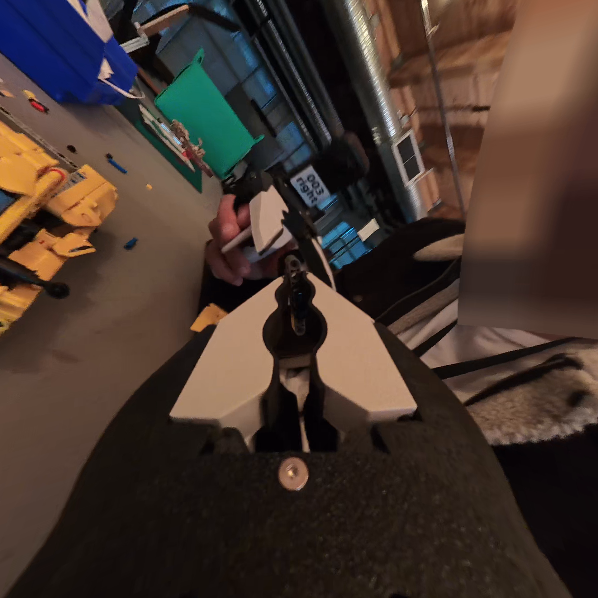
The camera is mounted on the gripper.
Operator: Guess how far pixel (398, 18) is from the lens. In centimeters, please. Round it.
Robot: ~308 cm.
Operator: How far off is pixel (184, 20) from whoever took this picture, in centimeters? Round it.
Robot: ~488 cm.
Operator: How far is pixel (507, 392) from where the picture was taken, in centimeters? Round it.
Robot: ~24 cm.
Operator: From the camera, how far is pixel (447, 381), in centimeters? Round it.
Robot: ~28 cm.
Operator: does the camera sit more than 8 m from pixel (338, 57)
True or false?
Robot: False.
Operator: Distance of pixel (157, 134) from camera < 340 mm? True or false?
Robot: False.
